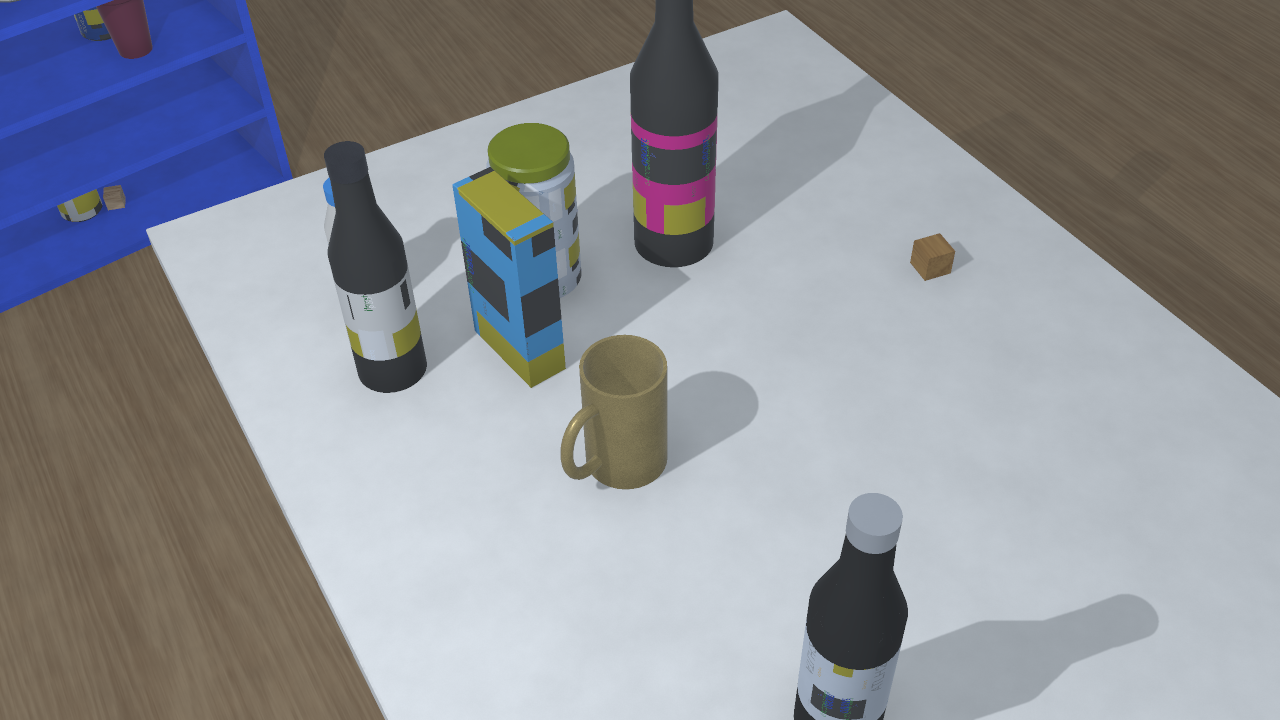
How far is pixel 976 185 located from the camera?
1.29m

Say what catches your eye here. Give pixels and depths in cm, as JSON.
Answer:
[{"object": "bottle", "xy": [372, 278], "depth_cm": 101.4}]

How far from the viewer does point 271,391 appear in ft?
3.65

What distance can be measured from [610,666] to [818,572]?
17.4 cm

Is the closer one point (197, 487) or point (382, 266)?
point (382, 266)

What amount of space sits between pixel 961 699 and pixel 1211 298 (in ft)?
5.07

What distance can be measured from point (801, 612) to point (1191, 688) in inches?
10.75

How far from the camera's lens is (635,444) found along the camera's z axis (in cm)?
99.2

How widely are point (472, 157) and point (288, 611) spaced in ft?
2.60

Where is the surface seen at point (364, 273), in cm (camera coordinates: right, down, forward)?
(-21.5, -6.7, 100.9)

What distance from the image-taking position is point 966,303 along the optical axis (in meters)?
1.17

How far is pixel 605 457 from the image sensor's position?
1.01 metres

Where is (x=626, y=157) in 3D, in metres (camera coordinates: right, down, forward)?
(-0.014, -0.208, 1.330)

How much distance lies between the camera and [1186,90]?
8.620 feet

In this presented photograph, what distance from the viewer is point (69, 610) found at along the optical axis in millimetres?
1809

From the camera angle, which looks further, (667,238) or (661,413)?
(667,238)

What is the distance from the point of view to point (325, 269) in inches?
47.98

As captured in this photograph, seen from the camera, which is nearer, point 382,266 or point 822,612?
point 822,612
